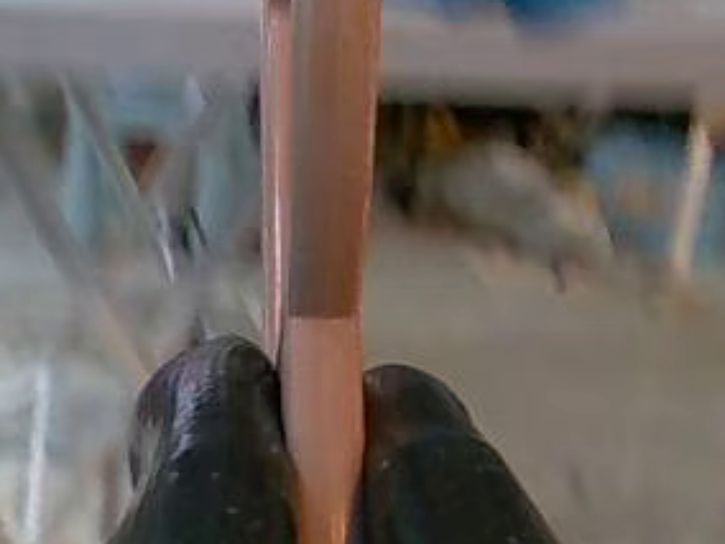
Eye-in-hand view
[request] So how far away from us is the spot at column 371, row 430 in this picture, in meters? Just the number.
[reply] 0.082
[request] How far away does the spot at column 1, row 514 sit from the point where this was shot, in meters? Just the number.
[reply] 1.215
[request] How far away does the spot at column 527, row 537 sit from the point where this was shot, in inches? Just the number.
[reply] 2.7
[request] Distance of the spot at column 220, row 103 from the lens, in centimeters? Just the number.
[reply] 109.7
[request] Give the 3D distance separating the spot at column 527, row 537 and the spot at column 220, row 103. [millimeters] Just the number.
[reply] 1058
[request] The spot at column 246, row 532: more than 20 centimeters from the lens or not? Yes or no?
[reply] no
